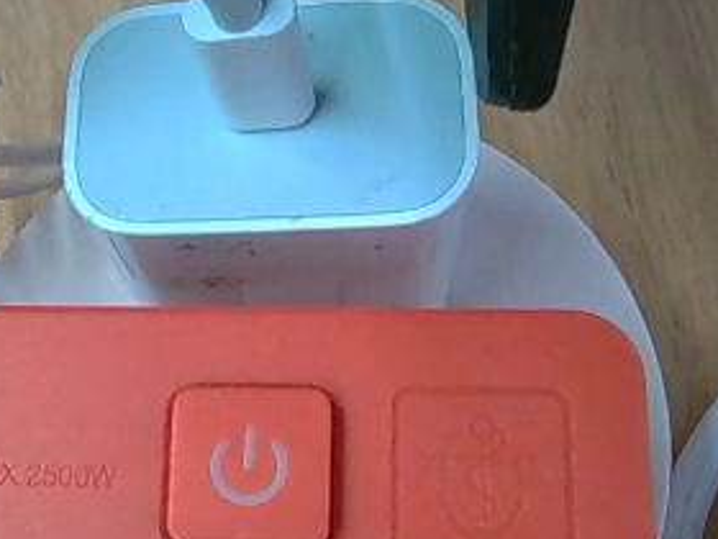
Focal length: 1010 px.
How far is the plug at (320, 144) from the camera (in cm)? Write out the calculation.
Physical size ≈ 4.2 cm
Edge pixels: (65, 139), (477, 148)
Size in the image = √((477 - 65)² + (148 - 139)²) = 412 px
Depth = focal length · physical size / size in the image = 1010 · 4.2 / 412 = 10.3 cm
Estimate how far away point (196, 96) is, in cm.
10.4
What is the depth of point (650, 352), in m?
0.135
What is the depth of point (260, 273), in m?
0.106
